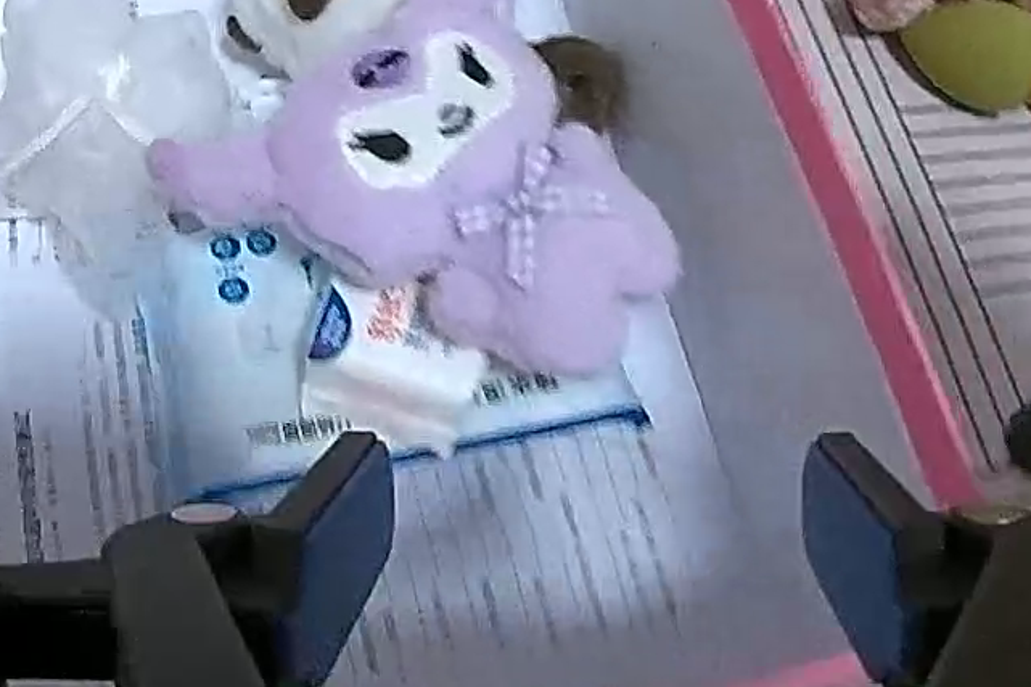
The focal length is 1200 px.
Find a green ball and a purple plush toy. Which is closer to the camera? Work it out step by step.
Green ball: pixel (988, 53), depth: about 40.2 cm
Purple plush toy: pixel (415, 155), depth: about 26.9 cm
Comparison: 26.9 < 40.2
Closer: purple plush toy
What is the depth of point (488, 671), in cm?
27.2
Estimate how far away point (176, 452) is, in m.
0.28
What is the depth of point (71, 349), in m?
0.29
